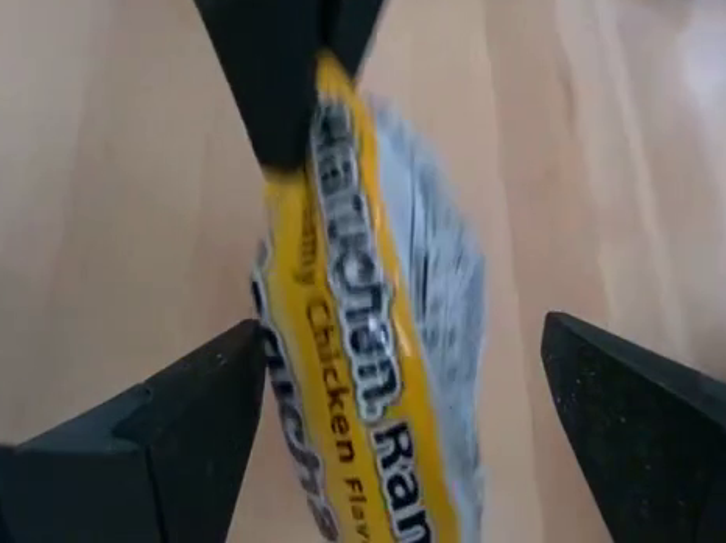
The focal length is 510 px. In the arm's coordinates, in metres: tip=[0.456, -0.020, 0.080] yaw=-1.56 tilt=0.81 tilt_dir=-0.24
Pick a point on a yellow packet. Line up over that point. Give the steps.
Yellow packet: at (360, 357)
Spot straight below the gripper: (400, 350)
Offset right in the picture ~ -0.013 m
Offset up in the picture ~ -0.006 m
Picture right, in the arm's axes = (cos(yaw), sin(yaw)) = (cos(-1.56), sin(-1.56)) = (0.011, -1.000)
Picture up, in the arm's axes = (-sin(yaw), cos(yaw)) = (1.000, 0.011)
Move = offset right * picture right + offset up * picture up = -0.013 * (0.011, -1.000) + (-0.006) * (1.000, 0.011) = (-0.006, 0.013) m
Goal = tip + move = (0.456, -0.020) + (-0.006, 0.013) = (0.450, -0.007) m
Distance to move = sqrt((-0.006)**2 + 0.013**2) = 0.014 m
Lined up before the move (within 0.02 m)? 0.014 < 0.02, so yes
